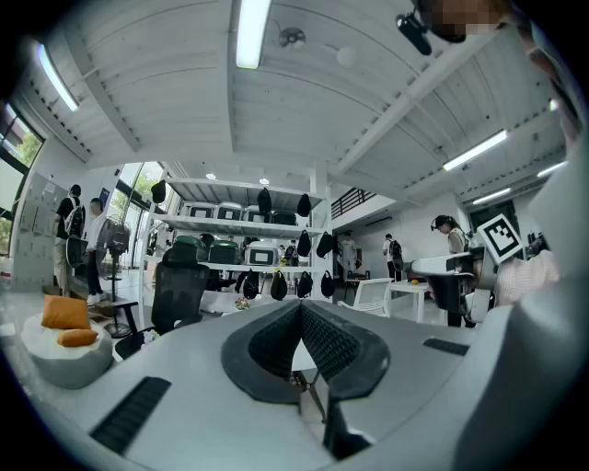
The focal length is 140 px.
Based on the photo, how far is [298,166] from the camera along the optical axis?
2253 millimetres

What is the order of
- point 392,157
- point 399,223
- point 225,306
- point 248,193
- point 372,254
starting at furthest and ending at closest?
point 372,254 → point 399,223 → point 392,157 → point 248,193 → point 225,306

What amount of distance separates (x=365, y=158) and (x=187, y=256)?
9.826ft

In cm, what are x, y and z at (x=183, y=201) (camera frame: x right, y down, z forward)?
(-162.9, -47.6, 165.3)

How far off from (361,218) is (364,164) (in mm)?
2653

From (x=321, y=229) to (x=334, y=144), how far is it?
1.553 m

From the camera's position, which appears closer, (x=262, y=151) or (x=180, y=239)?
(x=180, y=239)

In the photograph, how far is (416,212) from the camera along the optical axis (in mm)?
3408

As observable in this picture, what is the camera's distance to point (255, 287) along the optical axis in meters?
1.163

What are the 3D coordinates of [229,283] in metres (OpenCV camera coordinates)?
(-1.072, 0.799, 2.026)

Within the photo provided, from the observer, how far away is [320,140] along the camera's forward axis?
6.408 feet

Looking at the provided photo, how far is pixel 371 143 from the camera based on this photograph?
171.0cm

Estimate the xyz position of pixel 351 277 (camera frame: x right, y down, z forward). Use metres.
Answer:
(1.137, 0.912, 2.734)

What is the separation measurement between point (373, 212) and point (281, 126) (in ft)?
12.520

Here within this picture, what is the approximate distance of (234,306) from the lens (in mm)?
1161

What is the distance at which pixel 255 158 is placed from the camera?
6.818 feet

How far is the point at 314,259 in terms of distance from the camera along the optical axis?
2.007m

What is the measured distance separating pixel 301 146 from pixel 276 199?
45.58 inches

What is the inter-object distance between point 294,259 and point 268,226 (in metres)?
0.697

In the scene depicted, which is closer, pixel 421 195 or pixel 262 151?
pixel 262 151

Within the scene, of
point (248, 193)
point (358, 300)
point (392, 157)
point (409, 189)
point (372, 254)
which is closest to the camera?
point (358, 300)

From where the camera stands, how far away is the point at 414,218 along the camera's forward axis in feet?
11.351
